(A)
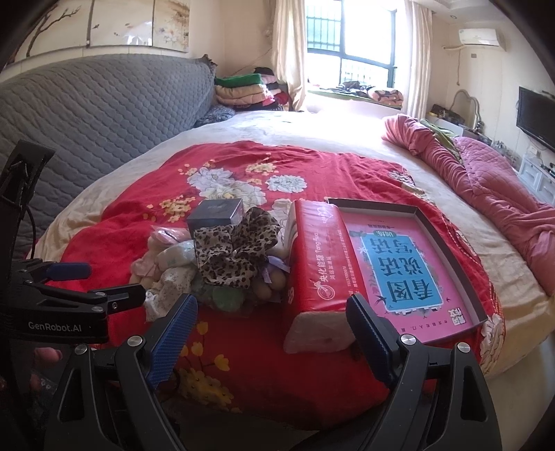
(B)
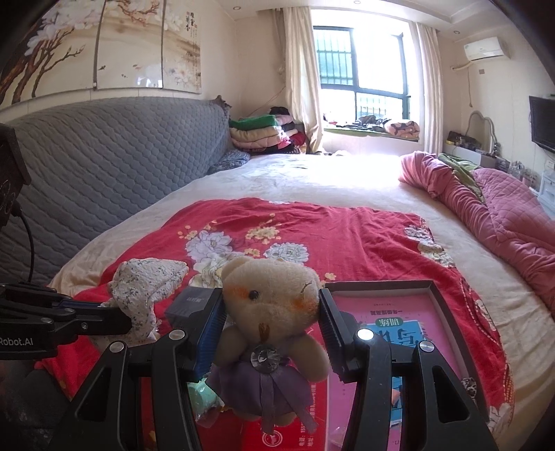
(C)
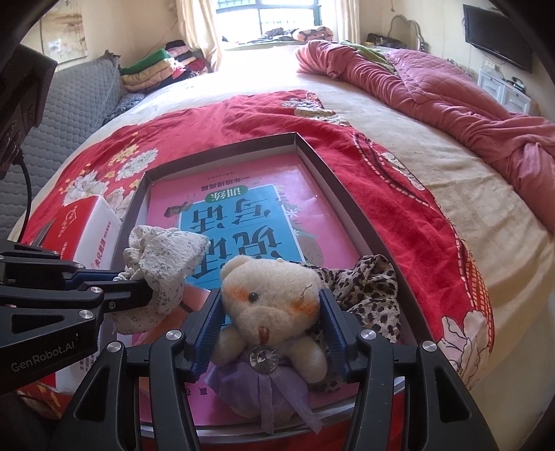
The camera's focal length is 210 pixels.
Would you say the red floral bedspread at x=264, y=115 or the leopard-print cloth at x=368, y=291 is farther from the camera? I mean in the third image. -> The red floral bedspread.
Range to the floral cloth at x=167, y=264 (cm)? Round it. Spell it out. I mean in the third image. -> Twelve centimetres.
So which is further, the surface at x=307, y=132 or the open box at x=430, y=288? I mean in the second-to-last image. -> The surface at x=307, y=132.
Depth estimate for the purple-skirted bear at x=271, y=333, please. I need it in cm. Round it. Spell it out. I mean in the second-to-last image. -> Nine centimetres.
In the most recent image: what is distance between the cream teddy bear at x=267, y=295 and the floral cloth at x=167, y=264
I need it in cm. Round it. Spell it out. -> Seven centimetres.
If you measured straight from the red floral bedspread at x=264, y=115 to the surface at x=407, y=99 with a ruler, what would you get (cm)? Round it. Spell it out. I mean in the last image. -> Forty centimetres.
